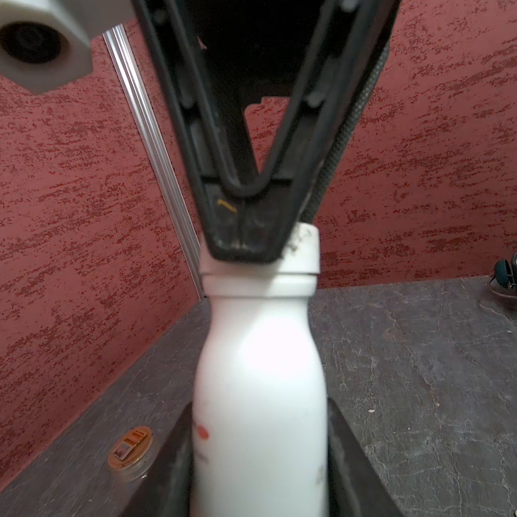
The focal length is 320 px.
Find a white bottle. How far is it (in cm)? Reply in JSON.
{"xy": [260, 400], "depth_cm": 6.7}
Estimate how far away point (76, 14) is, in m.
0.114
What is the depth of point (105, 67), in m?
0.660
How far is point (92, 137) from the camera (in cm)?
61.0
